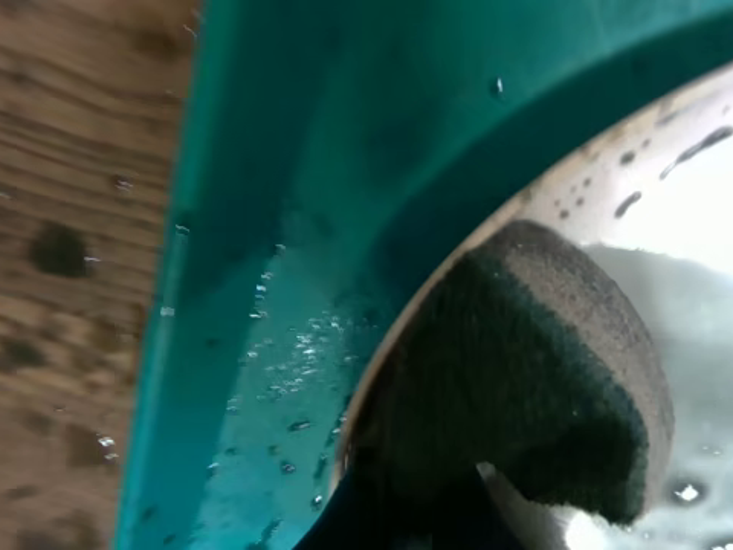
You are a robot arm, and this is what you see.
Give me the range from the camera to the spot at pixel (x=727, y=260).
roughly 0.084 m

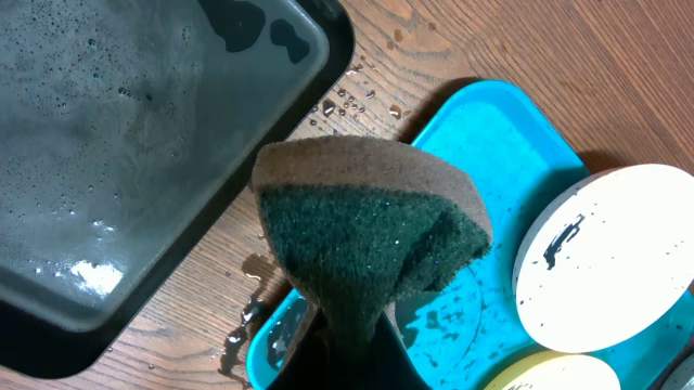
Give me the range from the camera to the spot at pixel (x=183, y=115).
roughly 0.214 m

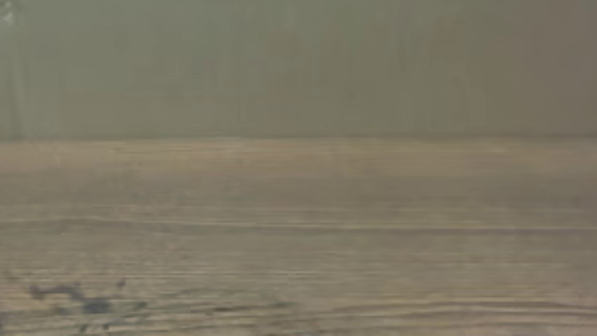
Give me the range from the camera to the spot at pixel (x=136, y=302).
roughly 0.394 m

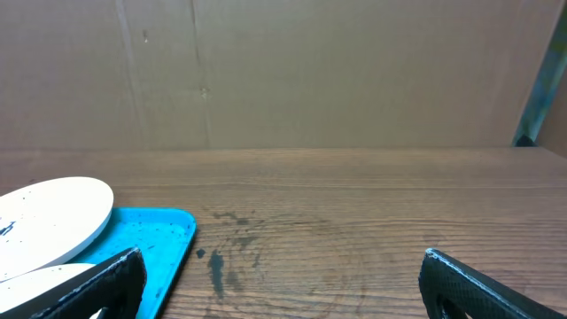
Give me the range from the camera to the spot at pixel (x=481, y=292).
roughly 0.066 m

